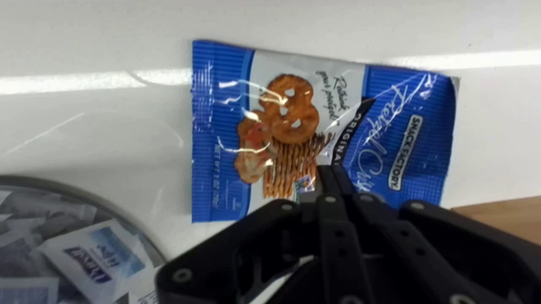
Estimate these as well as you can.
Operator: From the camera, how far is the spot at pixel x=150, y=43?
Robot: 192 millimetres from the camera.
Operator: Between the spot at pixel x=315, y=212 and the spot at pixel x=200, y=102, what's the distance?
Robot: 119 millimetres or so.
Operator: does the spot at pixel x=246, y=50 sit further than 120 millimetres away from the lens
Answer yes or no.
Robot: yes
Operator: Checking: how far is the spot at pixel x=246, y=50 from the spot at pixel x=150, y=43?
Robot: Straight line: 59 millimetres.
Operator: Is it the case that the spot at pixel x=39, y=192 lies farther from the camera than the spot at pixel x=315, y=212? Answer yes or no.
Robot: yes
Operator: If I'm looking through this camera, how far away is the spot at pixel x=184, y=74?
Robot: 202 millimetres, roughly.
